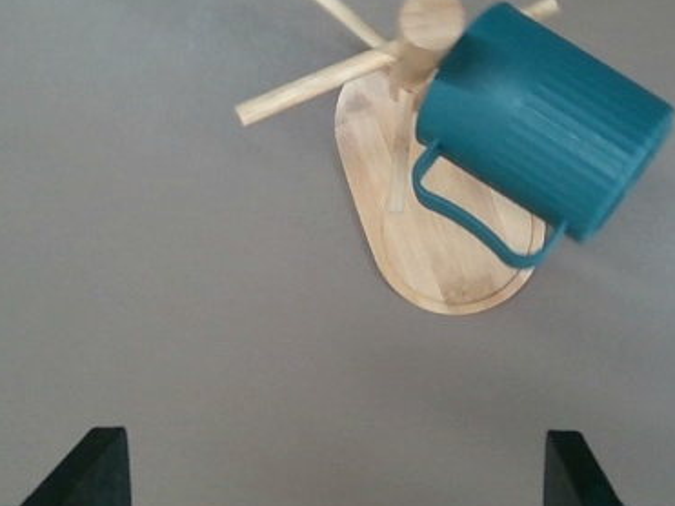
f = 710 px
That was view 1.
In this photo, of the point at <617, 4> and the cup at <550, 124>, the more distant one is the point at <617, 4>.
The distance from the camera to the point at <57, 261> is 577 mm.
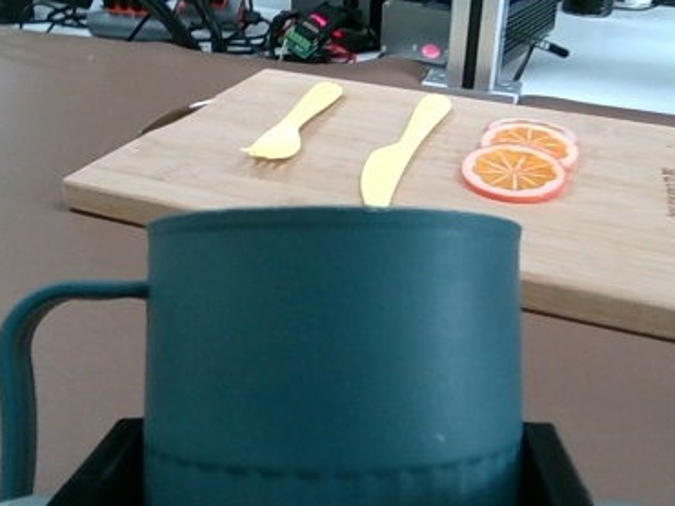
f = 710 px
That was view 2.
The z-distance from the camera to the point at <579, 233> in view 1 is 318 mm.
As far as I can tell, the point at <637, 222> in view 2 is 342 mm from the camera.
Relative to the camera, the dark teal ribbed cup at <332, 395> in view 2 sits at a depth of 110 mm.
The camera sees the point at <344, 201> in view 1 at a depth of 561 mm.
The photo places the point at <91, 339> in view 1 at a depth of 585 mm.
